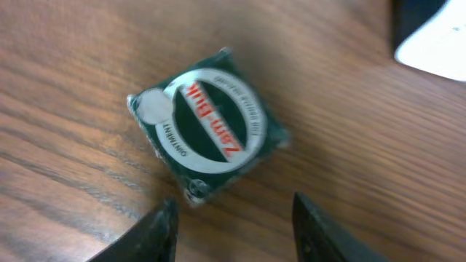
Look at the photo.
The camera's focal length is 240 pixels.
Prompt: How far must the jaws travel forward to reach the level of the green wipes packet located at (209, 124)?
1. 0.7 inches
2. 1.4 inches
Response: 2.

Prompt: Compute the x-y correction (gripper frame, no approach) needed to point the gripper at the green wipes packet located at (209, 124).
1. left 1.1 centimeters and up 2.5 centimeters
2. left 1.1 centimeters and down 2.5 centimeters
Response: 1.

